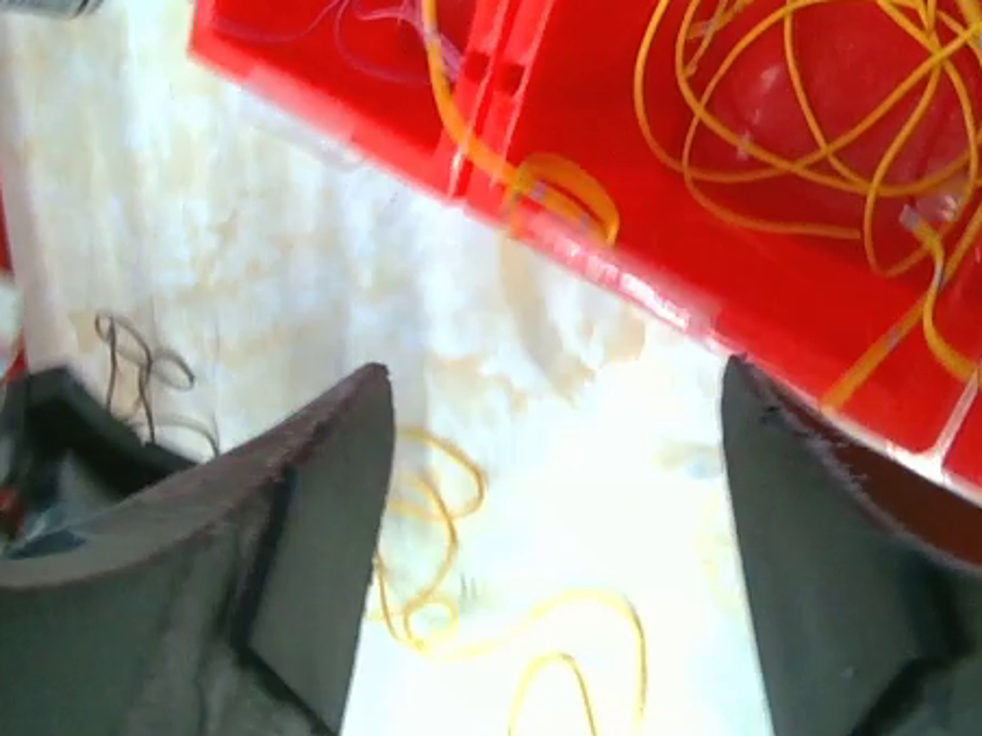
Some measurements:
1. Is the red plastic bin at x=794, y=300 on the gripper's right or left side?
right
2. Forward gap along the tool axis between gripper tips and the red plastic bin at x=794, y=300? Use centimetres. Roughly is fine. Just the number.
3
